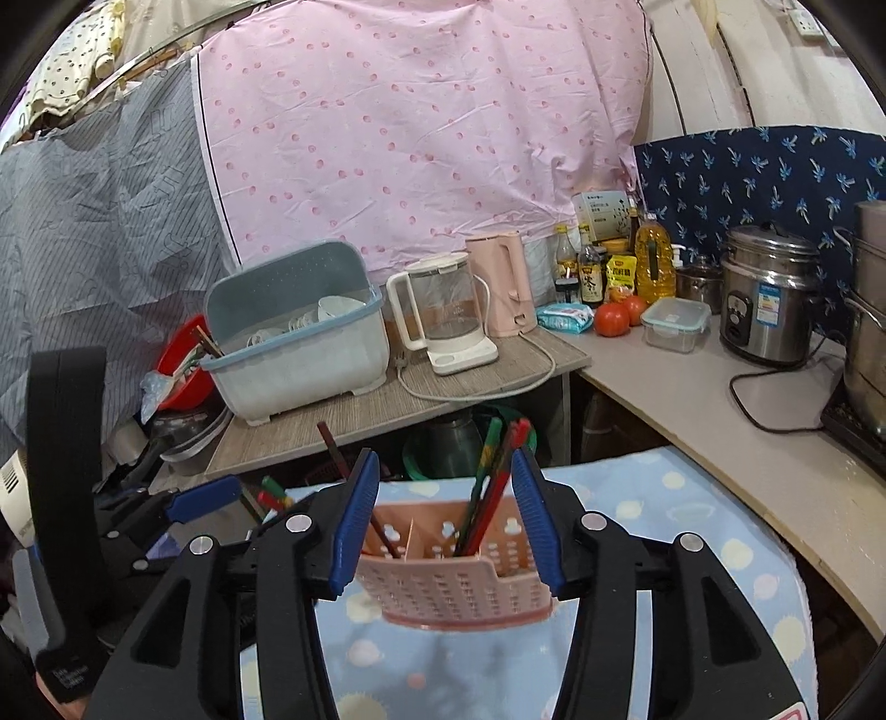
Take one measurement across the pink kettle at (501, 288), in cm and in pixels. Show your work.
Real size ≈ 23.8 cm
Edges: (491, 235), (511, 336)
Size in pixels = √((511 − 491)² + (336 − 235)²) = 103 px
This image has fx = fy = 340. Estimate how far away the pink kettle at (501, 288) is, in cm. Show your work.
Distance from the camera = focal length × real size / size in pixels = 340 × 23.8 / 103 = 78.6 cm
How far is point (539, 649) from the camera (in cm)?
24.5
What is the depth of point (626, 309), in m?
0.74
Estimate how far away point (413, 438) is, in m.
0.90
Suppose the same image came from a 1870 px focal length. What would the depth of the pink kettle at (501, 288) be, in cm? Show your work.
Distance from the camera = focal length × real size / size in pixels = 1870 × 23.8 / 103 = 432.1 cm
